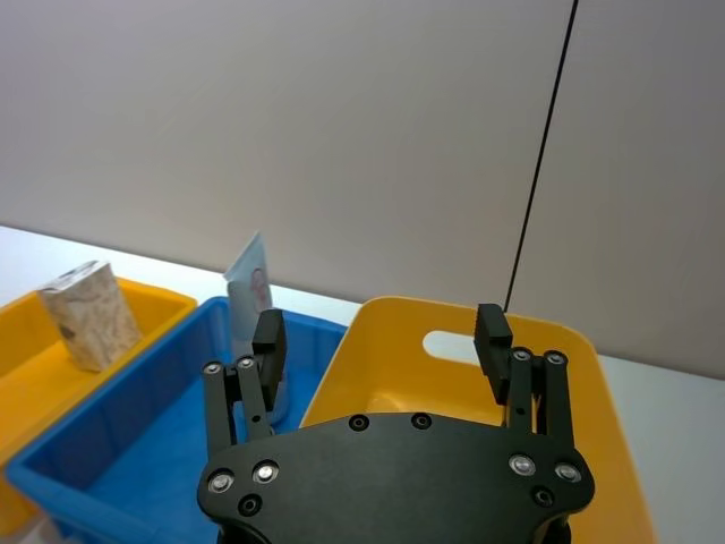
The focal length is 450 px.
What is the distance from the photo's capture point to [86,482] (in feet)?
1.130

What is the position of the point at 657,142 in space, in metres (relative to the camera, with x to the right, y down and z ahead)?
(0.238, -0.104, 0.358)

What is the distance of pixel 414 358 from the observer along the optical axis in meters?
0.387

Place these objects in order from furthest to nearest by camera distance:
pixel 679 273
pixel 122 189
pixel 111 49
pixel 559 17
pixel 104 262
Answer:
1. pixel 122 189
2. pixel 111 49
3. pixel 104 262
4. pixel 679 273
5. pixel 559 17

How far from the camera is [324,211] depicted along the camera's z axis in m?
0.509

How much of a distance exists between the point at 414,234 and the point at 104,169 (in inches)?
17.56

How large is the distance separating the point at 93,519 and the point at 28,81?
587 mm

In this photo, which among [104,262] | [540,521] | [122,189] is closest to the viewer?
[540,521]

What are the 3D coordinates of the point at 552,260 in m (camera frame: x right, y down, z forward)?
(0.182, -0.009, 0.432)

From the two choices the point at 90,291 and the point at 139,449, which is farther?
the point at 90,291

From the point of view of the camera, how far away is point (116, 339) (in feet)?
1.534

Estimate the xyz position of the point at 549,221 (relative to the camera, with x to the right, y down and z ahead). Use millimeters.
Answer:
(174, -45, 416)

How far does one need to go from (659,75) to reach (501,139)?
0.410ft

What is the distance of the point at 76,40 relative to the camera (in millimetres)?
523

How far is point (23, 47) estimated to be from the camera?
1.830 ft

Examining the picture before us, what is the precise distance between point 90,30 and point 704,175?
25.38 inches

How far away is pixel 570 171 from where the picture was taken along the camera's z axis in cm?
39.0

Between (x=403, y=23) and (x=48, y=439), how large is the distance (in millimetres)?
427

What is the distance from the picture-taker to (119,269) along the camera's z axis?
2.112ft

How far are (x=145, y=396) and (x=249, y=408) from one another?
30.4 cm

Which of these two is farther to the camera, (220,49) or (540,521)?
(220,49)

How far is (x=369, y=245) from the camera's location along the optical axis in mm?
507

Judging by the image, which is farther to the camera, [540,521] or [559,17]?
[559,17]
